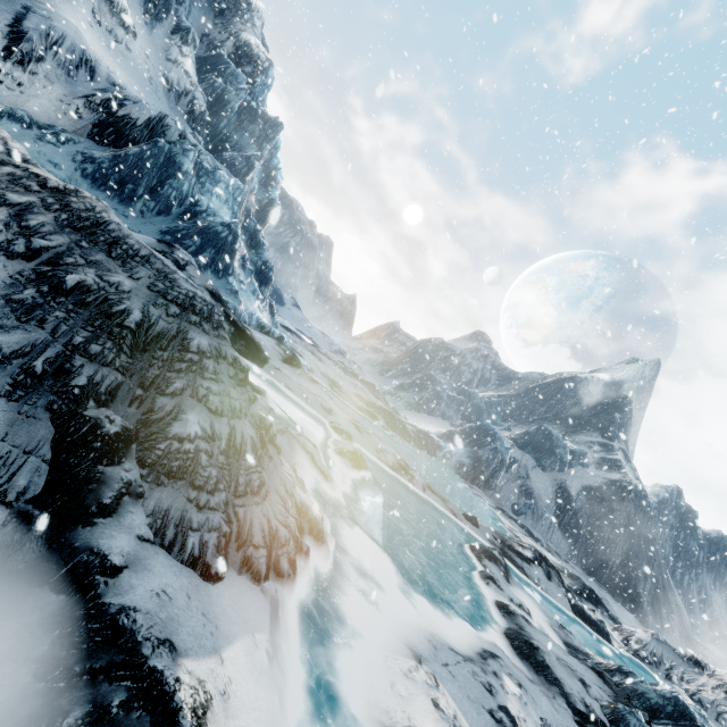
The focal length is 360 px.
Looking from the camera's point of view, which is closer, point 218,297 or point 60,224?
point 60,224

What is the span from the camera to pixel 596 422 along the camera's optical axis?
51.2m

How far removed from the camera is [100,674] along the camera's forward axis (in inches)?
65.8

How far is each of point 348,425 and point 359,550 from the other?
6.73 metres

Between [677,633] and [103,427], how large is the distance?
153 ft

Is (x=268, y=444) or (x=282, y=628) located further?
(x=268, y=444)

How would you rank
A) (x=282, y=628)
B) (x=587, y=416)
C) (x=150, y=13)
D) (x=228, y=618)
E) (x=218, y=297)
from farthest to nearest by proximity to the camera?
(x=587, y=416) → (x=150, y=13) → (x=218, y=297) → (x=282, y=628) → (x=228, y=618)

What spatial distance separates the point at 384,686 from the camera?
10.0 feet

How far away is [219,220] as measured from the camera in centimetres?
1564

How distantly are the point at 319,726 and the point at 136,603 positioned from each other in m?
1.68

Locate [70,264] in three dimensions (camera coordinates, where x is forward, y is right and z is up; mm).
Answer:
(3262, -2625, 892)

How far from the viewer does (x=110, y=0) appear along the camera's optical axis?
19.7 meters

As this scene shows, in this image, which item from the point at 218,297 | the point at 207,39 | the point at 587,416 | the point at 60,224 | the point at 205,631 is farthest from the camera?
the point at 587,416

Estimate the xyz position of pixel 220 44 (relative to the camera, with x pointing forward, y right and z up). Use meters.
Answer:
(30.73, -12.05, 26.94)

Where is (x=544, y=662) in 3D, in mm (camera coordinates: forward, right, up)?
(5496, 2739, -4526)

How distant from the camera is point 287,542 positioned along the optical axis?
137 inches

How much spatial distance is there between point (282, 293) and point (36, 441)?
70.6 meters

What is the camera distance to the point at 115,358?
2.96 meters

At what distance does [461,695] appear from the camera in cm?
349

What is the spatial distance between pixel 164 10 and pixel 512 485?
46.8 m

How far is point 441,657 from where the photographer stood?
390 cm

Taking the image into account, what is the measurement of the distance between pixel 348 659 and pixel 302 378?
991 centimetres
